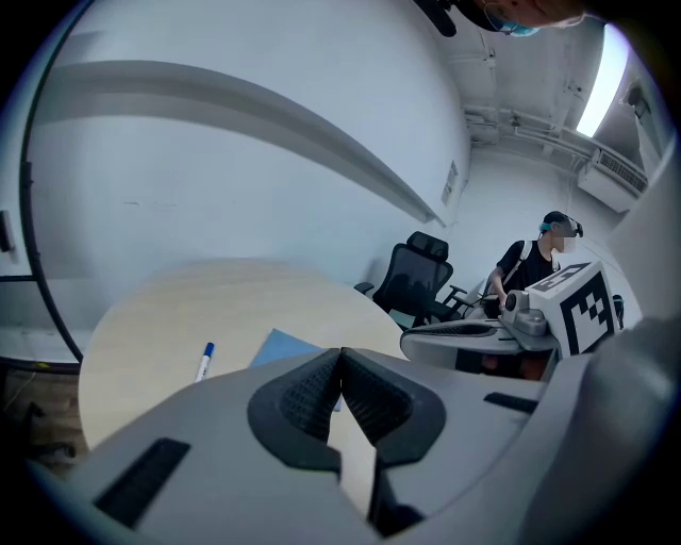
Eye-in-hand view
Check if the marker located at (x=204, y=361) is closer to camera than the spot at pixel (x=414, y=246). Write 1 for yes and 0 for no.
1

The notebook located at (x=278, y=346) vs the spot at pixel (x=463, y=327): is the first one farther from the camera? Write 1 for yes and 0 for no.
1

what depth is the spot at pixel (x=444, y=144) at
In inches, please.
51.2 in

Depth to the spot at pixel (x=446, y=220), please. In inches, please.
86.1 in

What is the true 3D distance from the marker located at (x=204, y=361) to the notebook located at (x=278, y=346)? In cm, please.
18.2 cm

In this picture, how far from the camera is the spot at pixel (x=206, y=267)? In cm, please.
58.8 cm

